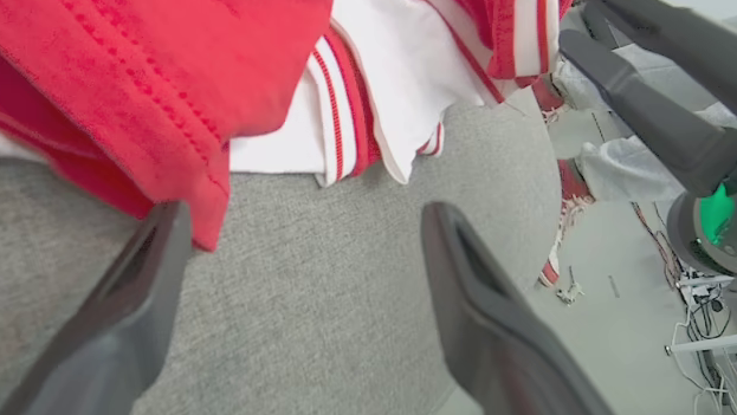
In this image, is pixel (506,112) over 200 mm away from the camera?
yes
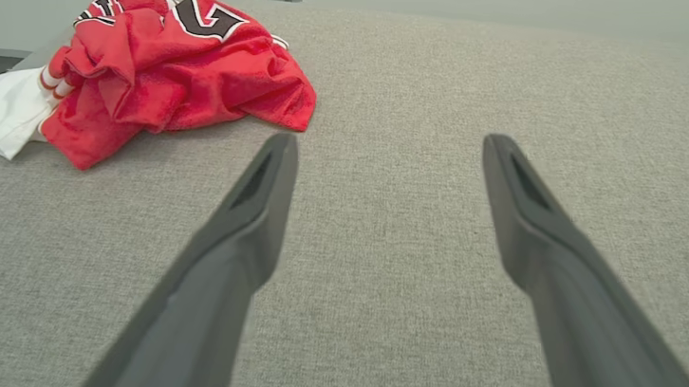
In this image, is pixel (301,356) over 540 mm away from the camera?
no
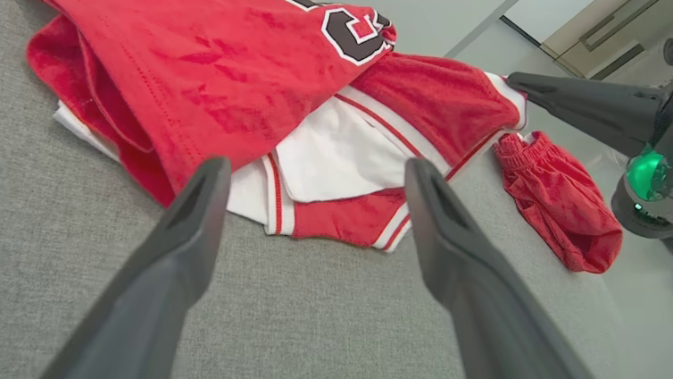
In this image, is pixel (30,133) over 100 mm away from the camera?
yes
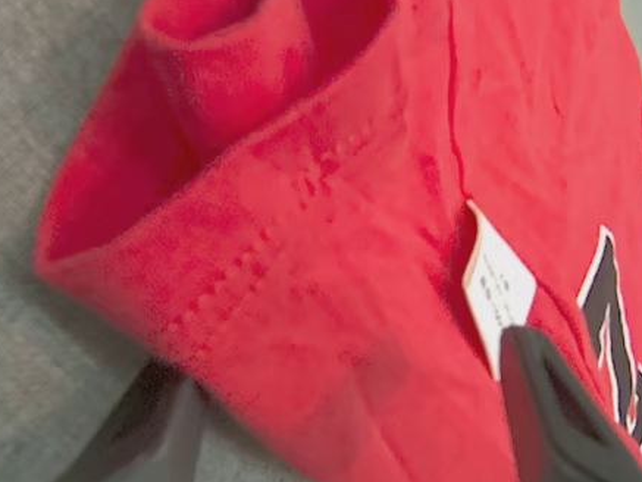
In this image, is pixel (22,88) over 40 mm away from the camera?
yes
